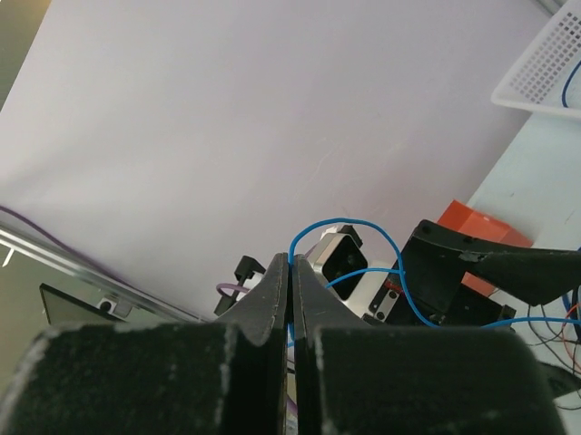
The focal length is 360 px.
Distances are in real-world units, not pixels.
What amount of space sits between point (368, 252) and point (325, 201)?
0.168 m

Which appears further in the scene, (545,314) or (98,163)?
(98,163)

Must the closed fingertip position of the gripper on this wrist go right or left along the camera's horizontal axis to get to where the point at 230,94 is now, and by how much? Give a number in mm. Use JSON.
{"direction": "left", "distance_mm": 131}

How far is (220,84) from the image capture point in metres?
0.716

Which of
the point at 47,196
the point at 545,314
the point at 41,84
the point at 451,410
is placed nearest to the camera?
the point at 451,410

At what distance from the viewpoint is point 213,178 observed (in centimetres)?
76.5

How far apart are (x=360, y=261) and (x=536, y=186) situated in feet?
1.781

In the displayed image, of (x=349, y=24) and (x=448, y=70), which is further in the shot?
(x=448, y=70)

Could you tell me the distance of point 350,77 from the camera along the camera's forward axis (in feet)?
2.449

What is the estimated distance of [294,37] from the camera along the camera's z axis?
71.1 centimetres

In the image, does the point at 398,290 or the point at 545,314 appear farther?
the point at 545,314

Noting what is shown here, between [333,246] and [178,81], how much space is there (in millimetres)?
581

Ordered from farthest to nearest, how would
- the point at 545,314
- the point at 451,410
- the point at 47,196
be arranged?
the point at 47,196, the point at 545,314, the point at 451,410

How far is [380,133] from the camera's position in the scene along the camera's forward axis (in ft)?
2.581

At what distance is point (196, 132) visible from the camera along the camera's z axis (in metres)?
0.735

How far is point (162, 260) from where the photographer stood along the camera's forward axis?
80.1 centimetres

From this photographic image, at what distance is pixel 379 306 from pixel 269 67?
1.958 feet

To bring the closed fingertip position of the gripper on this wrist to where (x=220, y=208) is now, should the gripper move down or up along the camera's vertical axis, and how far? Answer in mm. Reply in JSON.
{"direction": "up", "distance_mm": 41}

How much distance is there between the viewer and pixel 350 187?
81.1 cm

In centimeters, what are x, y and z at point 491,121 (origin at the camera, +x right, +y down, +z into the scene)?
(45.4, -22.6, 81.0)

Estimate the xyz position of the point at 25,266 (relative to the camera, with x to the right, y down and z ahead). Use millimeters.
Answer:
(-578, 101, 754)

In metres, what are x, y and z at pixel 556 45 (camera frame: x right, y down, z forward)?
(0.529, -0.351, 0.708)

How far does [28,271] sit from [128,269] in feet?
0.668

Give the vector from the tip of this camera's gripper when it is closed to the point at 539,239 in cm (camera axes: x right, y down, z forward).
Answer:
(41.5, 1.7, 44.3)

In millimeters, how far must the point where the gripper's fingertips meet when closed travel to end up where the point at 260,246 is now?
677

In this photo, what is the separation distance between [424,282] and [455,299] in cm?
2.9

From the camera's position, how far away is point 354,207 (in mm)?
826
